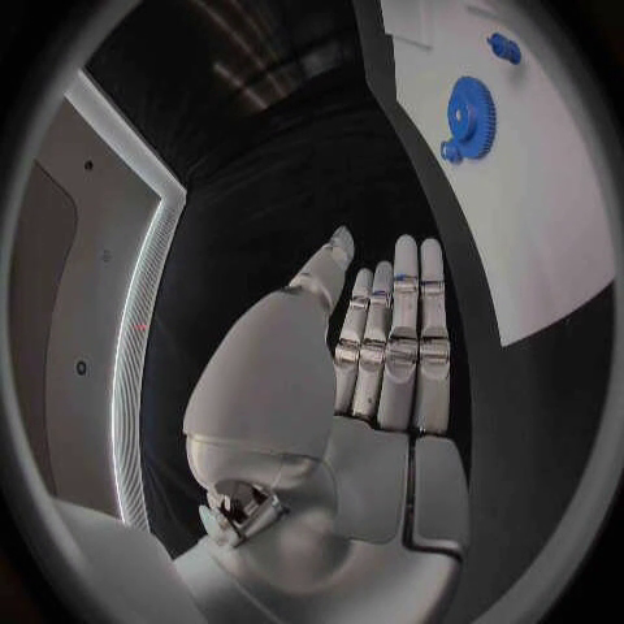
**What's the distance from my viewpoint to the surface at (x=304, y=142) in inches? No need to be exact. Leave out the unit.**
35

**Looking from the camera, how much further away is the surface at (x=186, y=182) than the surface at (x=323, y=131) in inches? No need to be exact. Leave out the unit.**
14

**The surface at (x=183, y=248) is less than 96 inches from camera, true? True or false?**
True

